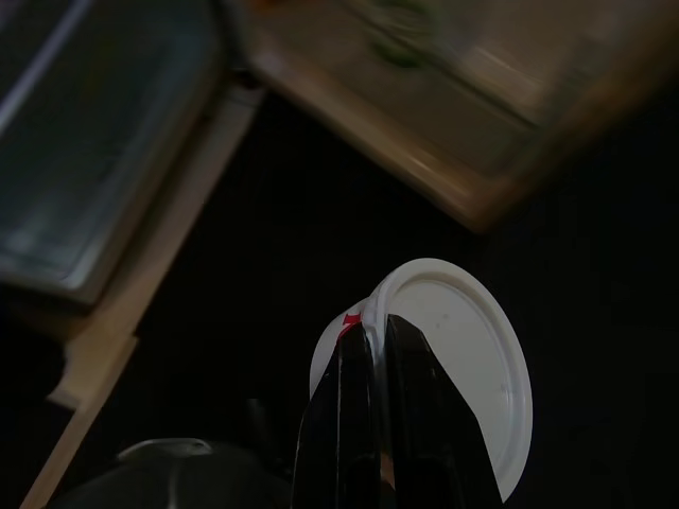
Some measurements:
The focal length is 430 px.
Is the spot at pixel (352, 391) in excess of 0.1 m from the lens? no
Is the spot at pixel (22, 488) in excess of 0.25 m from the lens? yes
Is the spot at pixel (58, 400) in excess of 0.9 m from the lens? no
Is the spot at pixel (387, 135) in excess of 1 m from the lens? no
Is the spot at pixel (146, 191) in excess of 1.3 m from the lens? no
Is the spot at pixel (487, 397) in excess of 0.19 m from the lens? no
